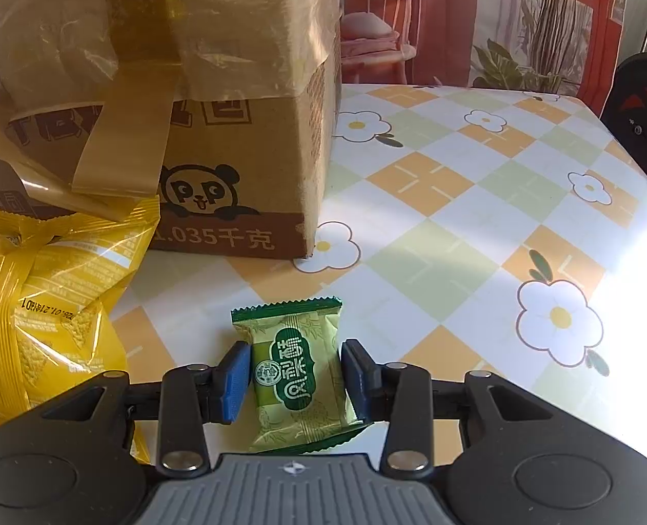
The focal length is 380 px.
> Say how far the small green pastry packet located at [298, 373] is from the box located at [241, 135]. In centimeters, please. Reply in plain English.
9.8 cm or so.
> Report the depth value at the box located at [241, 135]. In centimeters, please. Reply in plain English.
The depth is 15.1 cm.
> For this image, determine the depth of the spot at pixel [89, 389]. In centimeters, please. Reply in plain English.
It's 7.4 cm away.
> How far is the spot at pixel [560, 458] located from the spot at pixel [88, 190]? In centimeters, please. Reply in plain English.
Approximately 14.2 cm.
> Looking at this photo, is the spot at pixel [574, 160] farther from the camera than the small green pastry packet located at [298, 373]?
yes
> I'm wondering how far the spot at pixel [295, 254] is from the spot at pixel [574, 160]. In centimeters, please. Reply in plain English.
About 26.0 cm apart.
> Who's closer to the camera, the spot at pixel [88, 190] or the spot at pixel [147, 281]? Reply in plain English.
The spot at pixel [88, 190] is in front.
